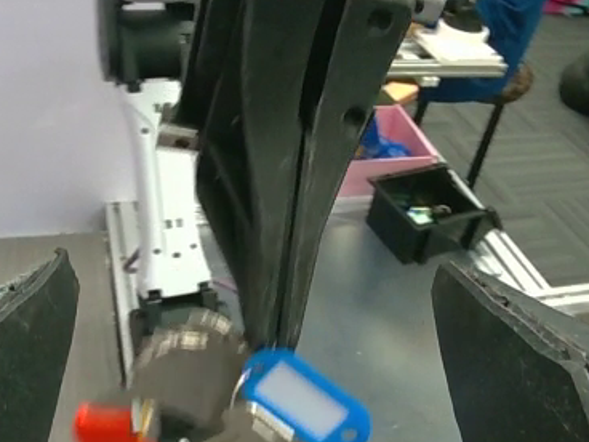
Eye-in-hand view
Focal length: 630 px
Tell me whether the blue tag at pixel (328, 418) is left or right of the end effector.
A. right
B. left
A
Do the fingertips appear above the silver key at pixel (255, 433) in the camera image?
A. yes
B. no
A
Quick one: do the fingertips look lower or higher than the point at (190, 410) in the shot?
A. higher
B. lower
A
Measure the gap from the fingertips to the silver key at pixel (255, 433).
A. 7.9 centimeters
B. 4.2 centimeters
A
